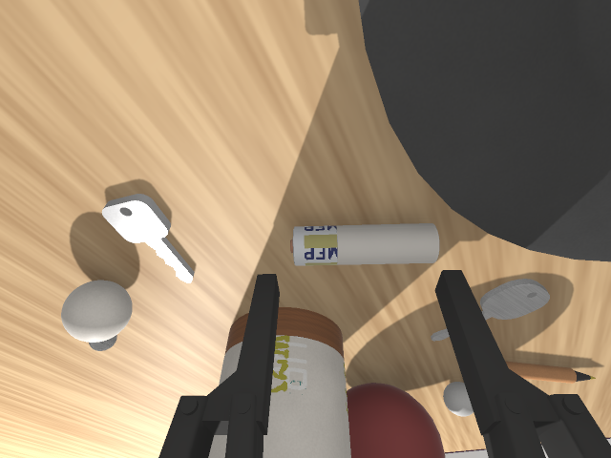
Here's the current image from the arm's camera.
the battery at (365, 244) depth estimate: 11.5 cm.
excess range of the ball at (389, 425) relative to the key at (509, 301): 2.7 cm.
the bulb at (96, 313) depth from viewpoint: 13.3 cm.
the spot at (157, 163) camera distance: 10.7 cm.
